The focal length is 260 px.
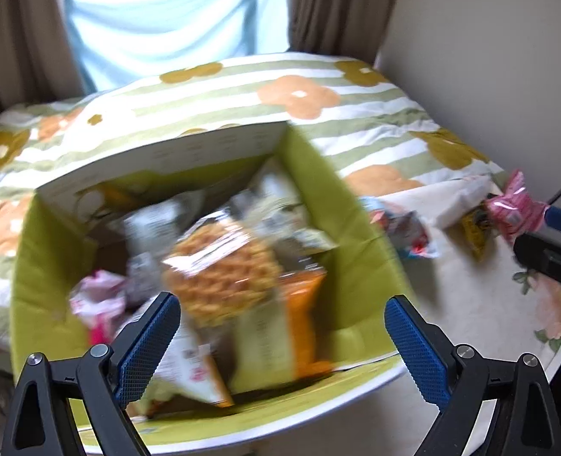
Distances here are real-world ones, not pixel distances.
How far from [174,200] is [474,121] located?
1090 mm

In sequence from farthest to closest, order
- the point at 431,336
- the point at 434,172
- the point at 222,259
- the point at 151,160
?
the point at 434,172 > the point at 151,160 > the point at 222,259 > the point at 431,336

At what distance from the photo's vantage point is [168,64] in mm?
1036

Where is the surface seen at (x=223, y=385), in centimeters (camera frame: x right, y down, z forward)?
(-4.7, 12.9, 18.4)

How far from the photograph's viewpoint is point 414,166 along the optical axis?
634mm

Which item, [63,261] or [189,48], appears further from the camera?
[189,48]

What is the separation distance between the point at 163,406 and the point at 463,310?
0.392 m

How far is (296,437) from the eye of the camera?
20.8 cm

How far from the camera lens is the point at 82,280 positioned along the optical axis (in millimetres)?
209

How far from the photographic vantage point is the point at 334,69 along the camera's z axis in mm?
1004

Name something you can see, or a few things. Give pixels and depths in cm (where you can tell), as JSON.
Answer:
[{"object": "orange pack", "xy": [296, 317], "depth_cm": 20.5}, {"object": "pink pack", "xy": [95, 300], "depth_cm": 20.7}, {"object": "waffle pack", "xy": [219, 274], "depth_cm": 19.5}, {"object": "wall", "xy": [498, 68]}, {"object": "green cardboard box", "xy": [348, 235], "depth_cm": 23.3}]

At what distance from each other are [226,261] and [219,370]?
0.093 m

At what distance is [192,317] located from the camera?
18.9 cm

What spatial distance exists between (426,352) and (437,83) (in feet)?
4.070

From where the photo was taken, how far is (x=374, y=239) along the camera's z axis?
20.7 centimetres

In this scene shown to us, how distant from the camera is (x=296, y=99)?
33.07 inches

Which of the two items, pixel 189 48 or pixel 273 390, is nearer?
pixel 273 390

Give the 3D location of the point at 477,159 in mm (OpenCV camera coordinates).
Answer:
(620, -214, 642)
